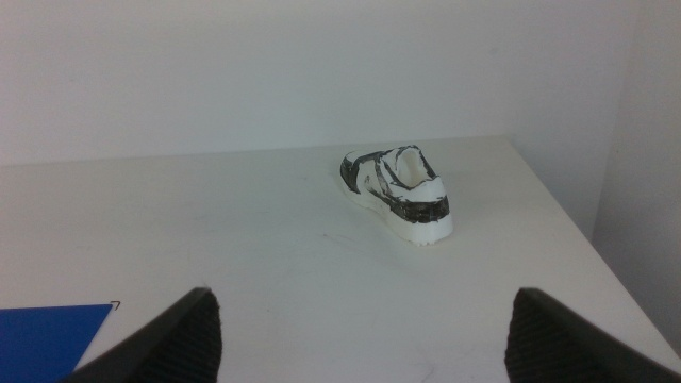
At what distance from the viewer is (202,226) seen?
0.49m

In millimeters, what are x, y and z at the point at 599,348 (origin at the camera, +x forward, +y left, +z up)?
(86, -46, -28)

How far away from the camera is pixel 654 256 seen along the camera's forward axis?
57.7 cm

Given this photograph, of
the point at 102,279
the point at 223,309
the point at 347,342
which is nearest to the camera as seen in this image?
the point at 347,342

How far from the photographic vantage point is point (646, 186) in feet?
1.93

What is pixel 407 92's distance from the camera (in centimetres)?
62.3

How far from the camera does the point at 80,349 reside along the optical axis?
13.58 inches

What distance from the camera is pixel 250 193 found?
0.55 meters

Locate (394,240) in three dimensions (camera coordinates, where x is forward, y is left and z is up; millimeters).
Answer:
(448, -50, -47)

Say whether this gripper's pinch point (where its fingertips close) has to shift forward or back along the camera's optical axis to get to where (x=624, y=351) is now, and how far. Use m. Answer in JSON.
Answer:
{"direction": "back", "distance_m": 0.033}

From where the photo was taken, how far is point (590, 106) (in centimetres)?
63.8

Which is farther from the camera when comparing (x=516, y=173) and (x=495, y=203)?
(x=516, y=173)

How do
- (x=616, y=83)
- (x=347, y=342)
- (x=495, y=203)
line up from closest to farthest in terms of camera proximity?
(x=347, y=342)
(x=495, y=203)
(x=616, y=83)

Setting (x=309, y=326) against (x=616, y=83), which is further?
(x=616, y=83)

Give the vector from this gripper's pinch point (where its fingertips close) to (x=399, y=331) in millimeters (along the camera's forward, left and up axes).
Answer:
(227, -35, -69)

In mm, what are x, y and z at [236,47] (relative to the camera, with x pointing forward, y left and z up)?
(591, 127, 175)

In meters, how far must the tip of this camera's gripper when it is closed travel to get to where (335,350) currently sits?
0.23

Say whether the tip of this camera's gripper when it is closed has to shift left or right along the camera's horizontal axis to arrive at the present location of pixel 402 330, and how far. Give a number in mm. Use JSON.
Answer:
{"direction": "right", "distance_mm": 38}

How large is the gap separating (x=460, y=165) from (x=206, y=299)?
510 mm

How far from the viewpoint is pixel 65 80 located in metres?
0.60

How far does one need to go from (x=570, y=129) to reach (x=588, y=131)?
0.03m

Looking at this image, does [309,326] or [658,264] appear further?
[658,264]

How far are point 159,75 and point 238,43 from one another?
0.11 m

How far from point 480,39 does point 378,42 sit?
0.413 feet

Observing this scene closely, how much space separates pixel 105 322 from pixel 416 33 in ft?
1.50

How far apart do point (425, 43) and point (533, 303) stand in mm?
535

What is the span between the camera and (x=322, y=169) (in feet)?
1.95
